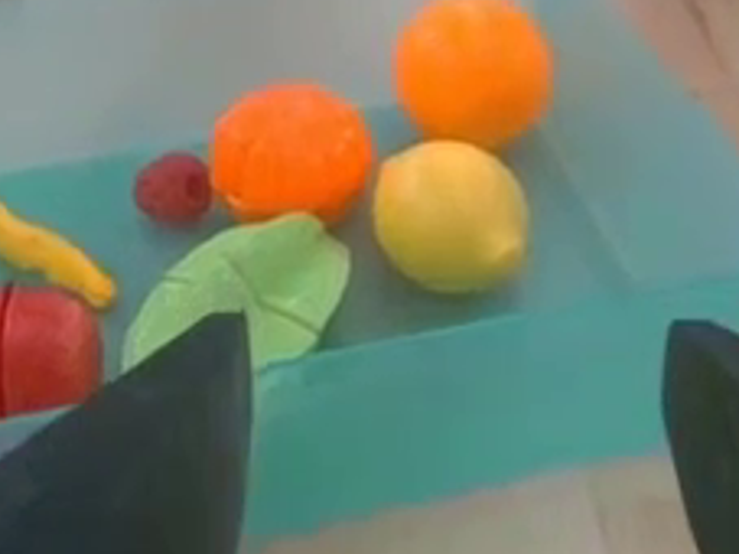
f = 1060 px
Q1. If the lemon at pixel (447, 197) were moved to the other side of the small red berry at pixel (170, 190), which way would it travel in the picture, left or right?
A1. left

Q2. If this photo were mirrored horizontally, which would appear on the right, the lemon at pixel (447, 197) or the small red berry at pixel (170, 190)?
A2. the small red berry

